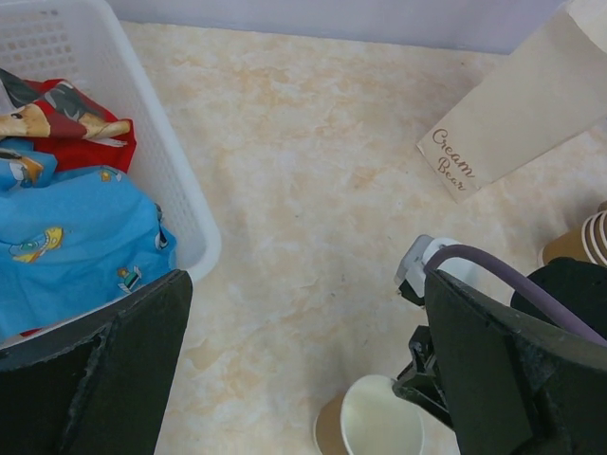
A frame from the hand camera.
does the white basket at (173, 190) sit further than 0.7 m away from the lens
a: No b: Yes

a

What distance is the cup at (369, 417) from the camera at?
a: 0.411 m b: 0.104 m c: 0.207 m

a

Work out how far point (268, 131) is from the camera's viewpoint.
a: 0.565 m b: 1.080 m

a

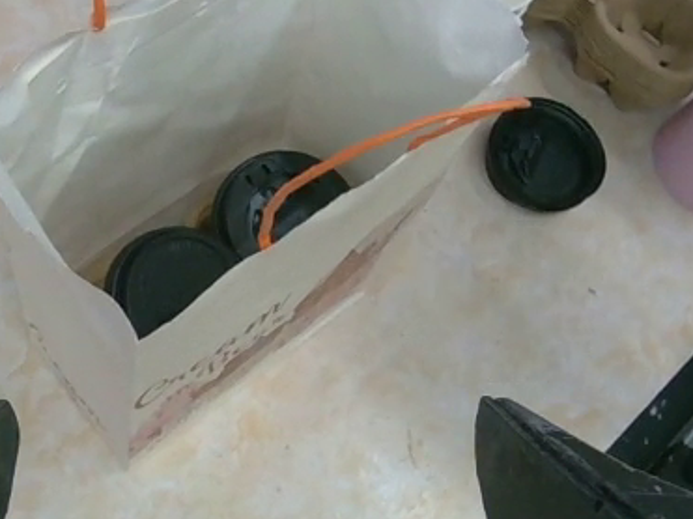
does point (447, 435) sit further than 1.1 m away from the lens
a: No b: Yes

a

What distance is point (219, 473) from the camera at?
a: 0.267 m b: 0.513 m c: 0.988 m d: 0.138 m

b

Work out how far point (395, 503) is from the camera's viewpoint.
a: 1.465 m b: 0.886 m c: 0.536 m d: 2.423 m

c

